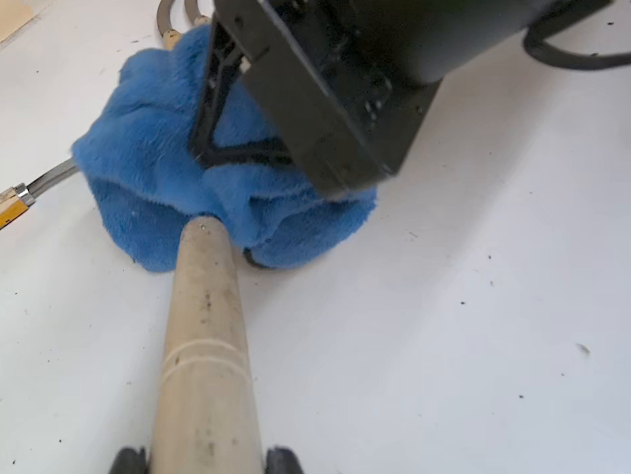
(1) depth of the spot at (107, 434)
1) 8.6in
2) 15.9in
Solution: 1
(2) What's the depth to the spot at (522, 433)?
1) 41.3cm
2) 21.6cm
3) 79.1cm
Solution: 2
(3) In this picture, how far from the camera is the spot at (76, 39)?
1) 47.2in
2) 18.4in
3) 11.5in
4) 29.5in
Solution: 2
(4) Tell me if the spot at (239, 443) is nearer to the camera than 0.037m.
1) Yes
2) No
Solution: 2
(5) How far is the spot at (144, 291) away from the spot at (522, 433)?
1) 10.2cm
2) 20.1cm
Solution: 2
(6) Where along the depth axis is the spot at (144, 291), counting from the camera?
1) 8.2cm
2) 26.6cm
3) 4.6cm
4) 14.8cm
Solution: 2
